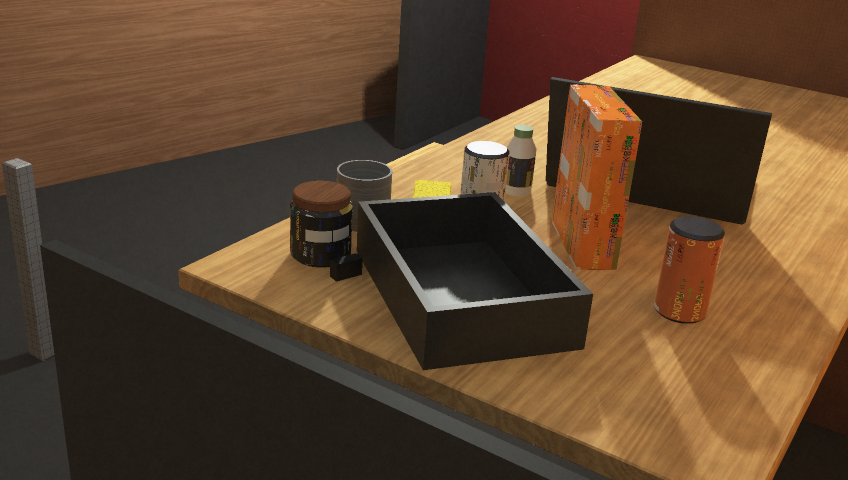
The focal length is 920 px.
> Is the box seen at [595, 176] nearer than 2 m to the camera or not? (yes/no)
Yes
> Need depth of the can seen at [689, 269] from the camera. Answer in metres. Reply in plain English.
Estimated at 1.12 m.
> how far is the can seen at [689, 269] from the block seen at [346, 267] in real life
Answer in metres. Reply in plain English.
Estimated: 0.43 m.
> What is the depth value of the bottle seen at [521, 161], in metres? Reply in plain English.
Its depth is about 1.47 m.
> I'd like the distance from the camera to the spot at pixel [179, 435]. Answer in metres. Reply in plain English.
The camera is 0.99 m from the spot at pixel [179, 435].
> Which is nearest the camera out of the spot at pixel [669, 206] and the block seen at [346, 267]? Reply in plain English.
The nearer one is the block seen at [346, 267].
